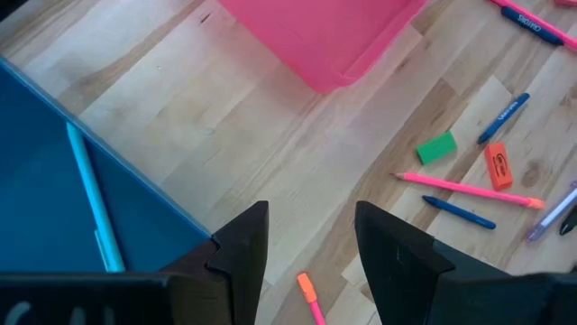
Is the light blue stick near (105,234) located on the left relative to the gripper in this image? Yes.
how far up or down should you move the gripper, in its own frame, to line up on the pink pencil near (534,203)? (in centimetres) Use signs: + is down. 9.1
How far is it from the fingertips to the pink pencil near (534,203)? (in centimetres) 32.7
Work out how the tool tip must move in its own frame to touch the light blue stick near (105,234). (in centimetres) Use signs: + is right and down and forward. -15.9, 7.5, 10.2
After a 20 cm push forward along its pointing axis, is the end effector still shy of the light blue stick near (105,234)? No.
